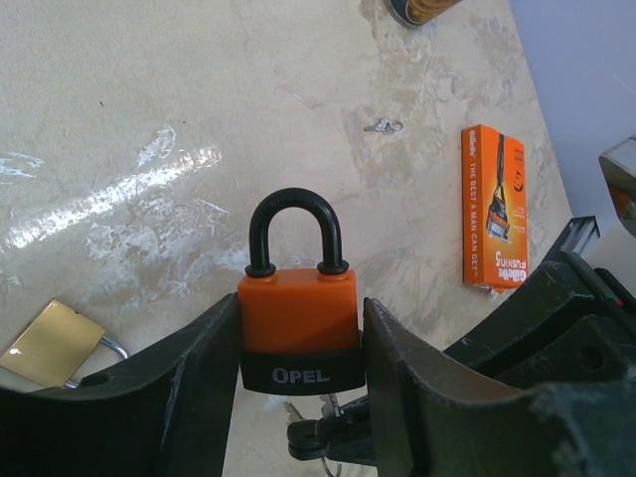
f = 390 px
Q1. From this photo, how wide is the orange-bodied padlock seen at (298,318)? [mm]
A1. 40 millimetres

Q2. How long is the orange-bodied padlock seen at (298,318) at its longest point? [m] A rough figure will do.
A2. 0.07 metres

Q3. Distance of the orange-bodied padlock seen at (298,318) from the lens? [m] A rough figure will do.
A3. 0.13 metres

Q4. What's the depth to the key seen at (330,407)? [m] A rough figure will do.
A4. 0.17 metres

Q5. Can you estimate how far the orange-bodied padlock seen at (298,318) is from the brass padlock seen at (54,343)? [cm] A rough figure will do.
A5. 14 centimetres

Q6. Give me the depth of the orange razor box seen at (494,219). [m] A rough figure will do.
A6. 0.43 metres

